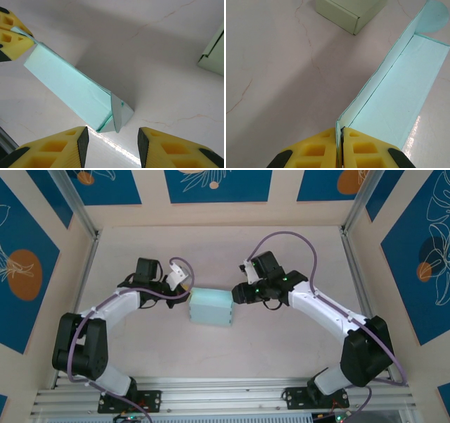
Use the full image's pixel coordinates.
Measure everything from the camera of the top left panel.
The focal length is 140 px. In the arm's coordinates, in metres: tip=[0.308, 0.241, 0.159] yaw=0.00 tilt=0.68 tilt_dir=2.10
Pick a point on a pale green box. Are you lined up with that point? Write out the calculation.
Pale green box: pixel (214, 52)
Spot straight below the gripper: (146, 113)
Gap right in the image ≈ 0.088 m
Gap up in the image ≈ 0.078 m
Image right, in the arm's axes = (cos(yaw), sin(yaw)) = (cos(0.00), sin(0.00)) = (1.000, 0.000)
Image up, in the arm's axes = (-sin(yaw), cos(yaw)) = (0.000, 1.000)
Move = gap right · image right + gap up · image up = 0.088 · (1.000, 0.000) + 0.078 · (0.000, 1.000) = (0.088, 0.078) m
New position = tip + move = (0.308, 0.241) + (0.088, 0.078) = (0.396, 0.319) m
Length of the move = √(0.088² + 0.078²) = 0.118 m
Lined up (within 0.02 m)? 0.118 ≥ 0.02, so no
